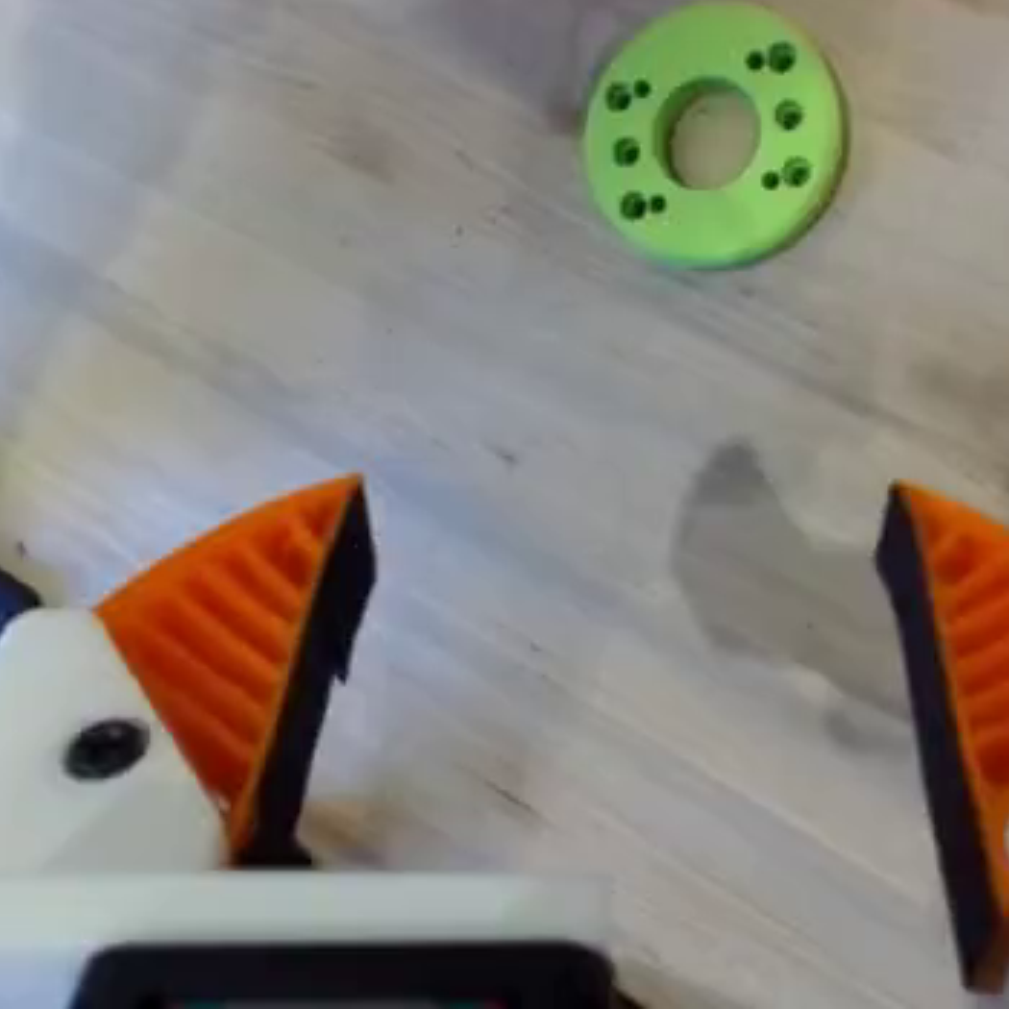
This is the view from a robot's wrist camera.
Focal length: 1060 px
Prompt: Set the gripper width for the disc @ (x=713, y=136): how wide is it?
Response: 0.087 m wide.

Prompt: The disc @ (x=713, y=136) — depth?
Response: Looks like 0.376 m.

